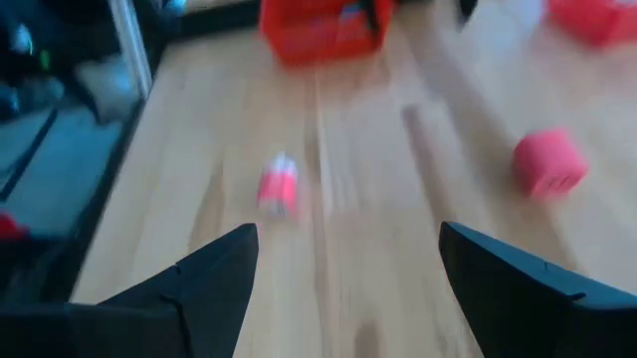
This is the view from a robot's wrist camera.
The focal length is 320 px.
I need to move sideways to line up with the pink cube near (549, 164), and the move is 15.3 cm to the right.
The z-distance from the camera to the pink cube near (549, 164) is 23.3 cm.
